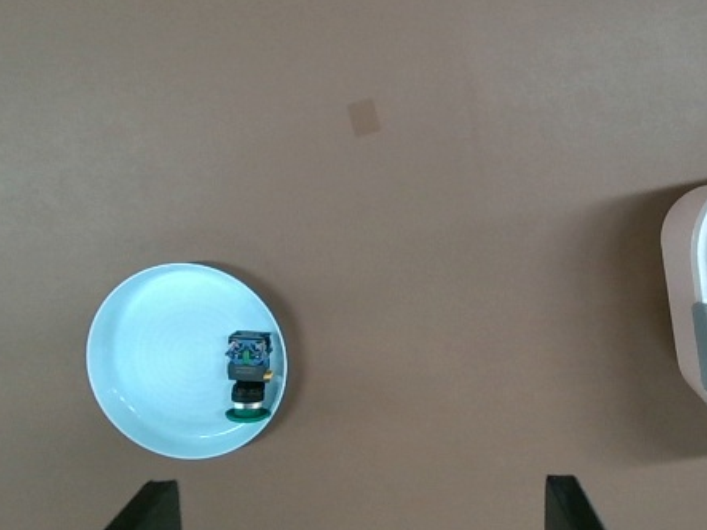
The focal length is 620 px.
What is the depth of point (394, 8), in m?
0.540
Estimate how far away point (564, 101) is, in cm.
54.5
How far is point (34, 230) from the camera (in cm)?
57.1
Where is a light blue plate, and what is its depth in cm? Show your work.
Position in the image: (161, 329)
Edge pixels: (186, 264), (186, 458)
Apparent size = 458 − 264 = 194 px
Real size ≈ 18.2 cm
Distance = focal length × real size ÷ apparent size = 620 × 18.2 ÷ 194 = 58.2 cm
